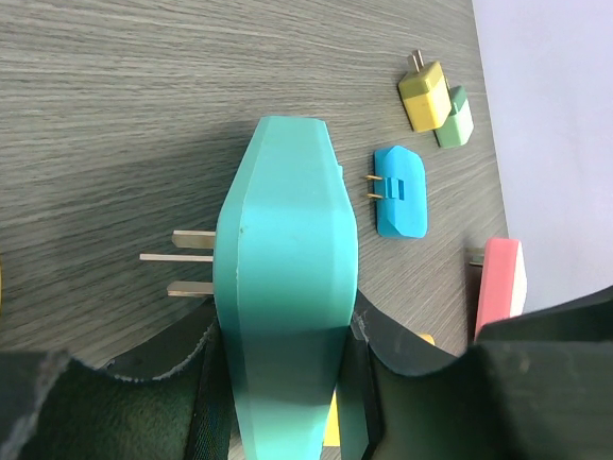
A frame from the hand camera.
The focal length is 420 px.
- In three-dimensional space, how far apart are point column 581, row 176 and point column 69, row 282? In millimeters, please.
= 614
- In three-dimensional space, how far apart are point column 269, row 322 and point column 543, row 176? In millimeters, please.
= 596
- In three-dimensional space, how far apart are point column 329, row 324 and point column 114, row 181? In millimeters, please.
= 100
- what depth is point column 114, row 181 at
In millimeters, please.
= 148
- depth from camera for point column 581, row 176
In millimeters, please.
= 552
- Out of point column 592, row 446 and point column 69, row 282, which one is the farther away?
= point column 69, row 282
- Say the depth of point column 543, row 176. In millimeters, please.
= 577
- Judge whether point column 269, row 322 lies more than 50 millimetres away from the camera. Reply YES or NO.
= YES
